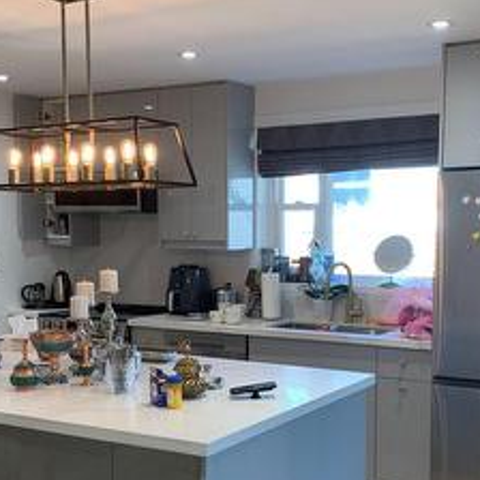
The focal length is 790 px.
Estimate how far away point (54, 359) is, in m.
3.205
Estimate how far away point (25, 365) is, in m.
2.895
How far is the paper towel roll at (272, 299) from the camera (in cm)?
506.6
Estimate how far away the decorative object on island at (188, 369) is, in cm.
278.6
